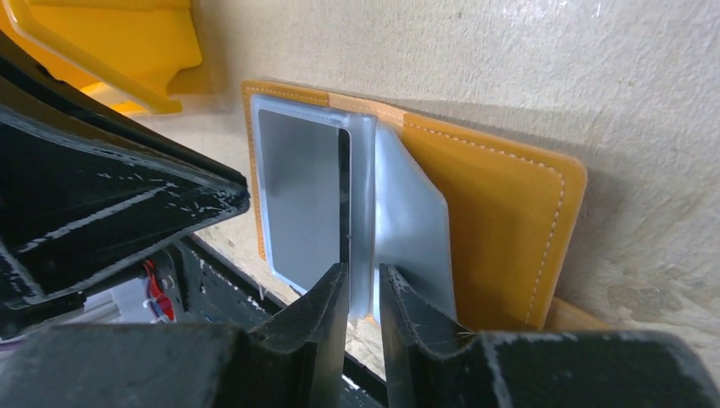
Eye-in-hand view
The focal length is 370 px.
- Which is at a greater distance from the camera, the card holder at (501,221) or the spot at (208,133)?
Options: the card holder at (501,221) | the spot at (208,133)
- the spot at (208,133)
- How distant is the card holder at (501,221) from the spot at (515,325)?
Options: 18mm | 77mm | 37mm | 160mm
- 37mm
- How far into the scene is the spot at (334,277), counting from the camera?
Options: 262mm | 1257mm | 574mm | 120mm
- 120mm
